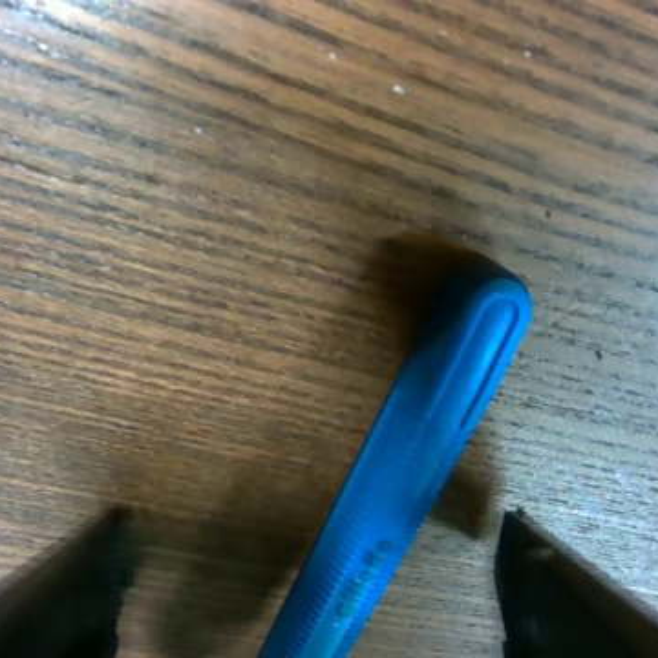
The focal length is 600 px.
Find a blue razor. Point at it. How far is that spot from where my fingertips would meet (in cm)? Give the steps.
Where the fingertips would meet: at (309, 540), depth ≈ 9.5 cm
Blue razor: at (470, 335), depth ≈ 6.9 cm
Forward = object depth - fingertip depth = 6.9 - 9.5 = -2.6 cm
Right of the fingertips ≈ 1.9 cm
Down from the fingertips ≈ -3.3 cm
Straight-line distance = sqrt(forward^2 + right^2 + down^2) = sqrt((-2.6)^2 + 1.9^2 + (-3.3)^2) = 4.6 cm
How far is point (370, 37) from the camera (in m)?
0.069
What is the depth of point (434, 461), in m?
0.075
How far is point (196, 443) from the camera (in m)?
0.093
